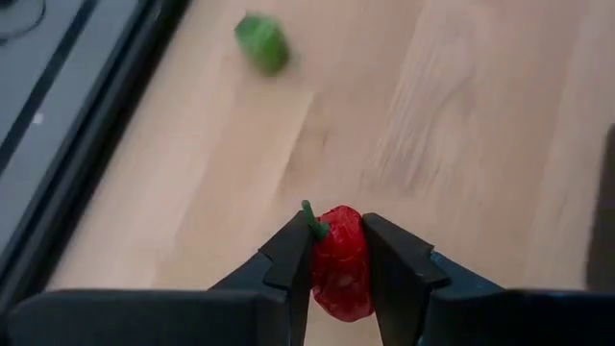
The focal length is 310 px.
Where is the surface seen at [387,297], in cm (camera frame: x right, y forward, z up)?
(2.0, 8.1, -3.2)

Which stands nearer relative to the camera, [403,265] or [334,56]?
[403,265]

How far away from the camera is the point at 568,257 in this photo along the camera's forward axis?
161mm

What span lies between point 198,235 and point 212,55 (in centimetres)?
11.9

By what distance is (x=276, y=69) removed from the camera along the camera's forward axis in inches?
7.91

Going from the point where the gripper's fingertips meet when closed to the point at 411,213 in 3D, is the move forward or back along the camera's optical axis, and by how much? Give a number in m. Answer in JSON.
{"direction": "forward", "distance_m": 0.064}

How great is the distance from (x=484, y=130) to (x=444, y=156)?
28 millimetres

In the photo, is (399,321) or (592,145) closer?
(399,321)

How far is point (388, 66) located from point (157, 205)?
0.546 ft

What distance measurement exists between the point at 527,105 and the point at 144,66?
242mm

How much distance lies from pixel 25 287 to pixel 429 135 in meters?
0.251

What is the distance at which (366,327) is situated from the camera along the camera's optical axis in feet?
0.536

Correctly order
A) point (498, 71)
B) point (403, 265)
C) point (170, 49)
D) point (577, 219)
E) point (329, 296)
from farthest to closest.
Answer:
1. point (170, 49)
2. point (498, 71)
3. point (577, 219)
4. point (329, 296)
5. point (403, 265)

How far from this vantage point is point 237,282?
60mm

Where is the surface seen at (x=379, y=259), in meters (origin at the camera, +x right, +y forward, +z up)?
(0.019, 0.087, -0.023)

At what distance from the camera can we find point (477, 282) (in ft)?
0.197

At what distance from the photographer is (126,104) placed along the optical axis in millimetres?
203

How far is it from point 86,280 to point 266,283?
0.596 feet

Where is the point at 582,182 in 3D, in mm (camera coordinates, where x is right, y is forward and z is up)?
(149, 168, -3)

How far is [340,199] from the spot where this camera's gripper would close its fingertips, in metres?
0.070

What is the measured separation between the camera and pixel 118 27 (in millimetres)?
215

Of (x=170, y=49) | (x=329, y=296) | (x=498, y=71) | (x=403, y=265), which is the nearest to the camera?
(x=403, y=265)

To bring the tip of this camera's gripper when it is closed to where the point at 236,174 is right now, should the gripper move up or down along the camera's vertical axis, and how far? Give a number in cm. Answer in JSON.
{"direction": "up", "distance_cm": 2.0}

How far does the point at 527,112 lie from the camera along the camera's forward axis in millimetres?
179

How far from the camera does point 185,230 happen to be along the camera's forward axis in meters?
0.184

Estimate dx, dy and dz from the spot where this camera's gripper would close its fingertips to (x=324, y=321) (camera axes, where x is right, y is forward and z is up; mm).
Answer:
(-2, 56, -59)
